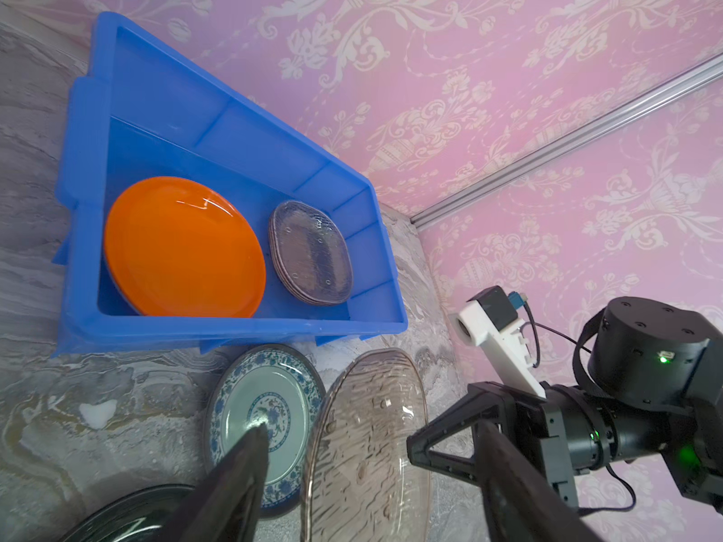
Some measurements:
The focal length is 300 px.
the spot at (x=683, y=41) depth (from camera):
52.6 cm
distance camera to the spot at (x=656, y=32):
49.6 cm
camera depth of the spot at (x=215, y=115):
32.9 cm
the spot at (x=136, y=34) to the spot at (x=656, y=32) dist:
76.1 cm
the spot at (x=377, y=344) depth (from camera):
53.4 cm
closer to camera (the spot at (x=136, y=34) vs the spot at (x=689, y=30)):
the spot at (x=136, y=34)
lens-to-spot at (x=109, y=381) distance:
24.1 cm
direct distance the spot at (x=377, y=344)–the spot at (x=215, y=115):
39.0 cm
